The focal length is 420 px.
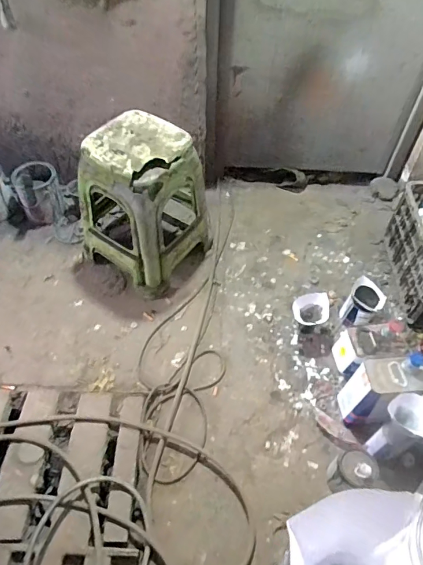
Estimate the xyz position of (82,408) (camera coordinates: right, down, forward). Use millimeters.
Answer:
(-398, 391, 1310)

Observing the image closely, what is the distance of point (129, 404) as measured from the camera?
1336 mm

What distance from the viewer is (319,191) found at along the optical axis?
6.525 ft

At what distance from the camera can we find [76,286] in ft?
5.236

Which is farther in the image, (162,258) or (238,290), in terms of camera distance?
(238,290)

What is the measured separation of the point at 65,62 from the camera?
4.948 ft

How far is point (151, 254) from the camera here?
1.445 meters

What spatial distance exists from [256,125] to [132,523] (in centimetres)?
150.0

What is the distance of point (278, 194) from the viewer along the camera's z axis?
1.976 meters

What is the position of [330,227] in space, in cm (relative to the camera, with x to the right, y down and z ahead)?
(50.0, -23.0, 178.1)

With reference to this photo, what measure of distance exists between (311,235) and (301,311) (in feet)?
1.503

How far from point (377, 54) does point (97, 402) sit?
5.053ft

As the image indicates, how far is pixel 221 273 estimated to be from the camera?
5.437 ft

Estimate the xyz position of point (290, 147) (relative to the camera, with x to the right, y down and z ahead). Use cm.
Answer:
(35.0, -59.3, 186.5)

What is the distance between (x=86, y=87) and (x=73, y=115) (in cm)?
12.8

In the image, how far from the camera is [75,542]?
1.086 meters

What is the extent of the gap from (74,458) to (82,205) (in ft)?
2.632

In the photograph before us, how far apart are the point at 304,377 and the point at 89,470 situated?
2.375 ft

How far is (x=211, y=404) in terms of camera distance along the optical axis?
134.6cm

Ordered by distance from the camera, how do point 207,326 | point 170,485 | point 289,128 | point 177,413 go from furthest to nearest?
point 289,128
point 207,326
point 177,413
point 170,485

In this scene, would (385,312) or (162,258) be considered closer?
(162,258)

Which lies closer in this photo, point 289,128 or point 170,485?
point 170,485

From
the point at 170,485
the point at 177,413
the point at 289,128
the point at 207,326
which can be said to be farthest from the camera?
the point at 289,128
